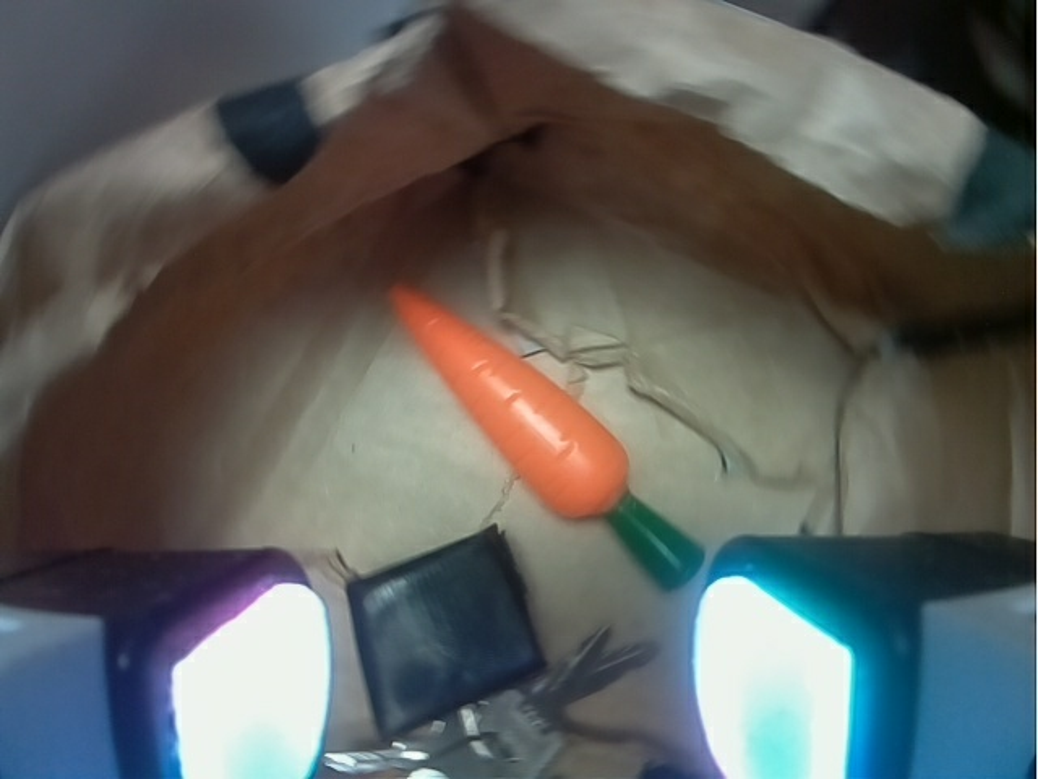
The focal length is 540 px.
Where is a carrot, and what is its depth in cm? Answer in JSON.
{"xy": [560, 450], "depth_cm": 15.8}
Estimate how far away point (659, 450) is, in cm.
17.9
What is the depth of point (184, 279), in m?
0.127
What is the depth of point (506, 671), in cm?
14.0
